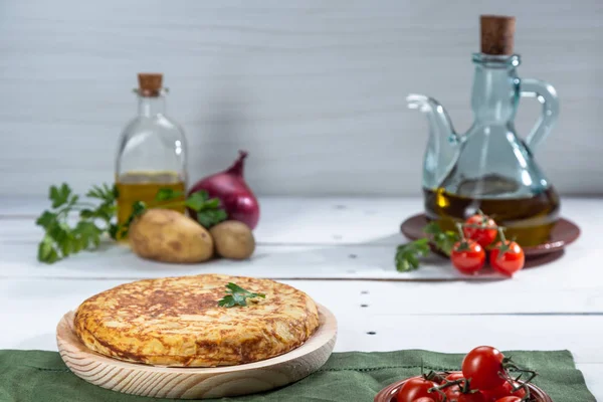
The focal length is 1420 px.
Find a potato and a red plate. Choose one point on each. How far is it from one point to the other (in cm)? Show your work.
Potato: pixel (170, 237), depth ≈ 150.7 cm
Red plate: pixel (551, 246), depth ≈ 150.0 cm
Gap across the image ≈ 40.4 cm
Depth gap = 150.7 - 150.0 = 0.7 cm
Total distance = sqrt(gap across the image^2 + depth gap^2) = sqrt(40.4^2 + 0.7^2) = 40.4 cm
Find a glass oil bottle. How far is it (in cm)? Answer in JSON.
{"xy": [150, 150], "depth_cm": 165.5}
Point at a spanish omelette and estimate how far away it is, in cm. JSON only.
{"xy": [195, 321], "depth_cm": 119.4}
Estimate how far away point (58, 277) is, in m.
1.462
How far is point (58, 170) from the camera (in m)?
1.868
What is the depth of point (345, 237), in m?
1.636
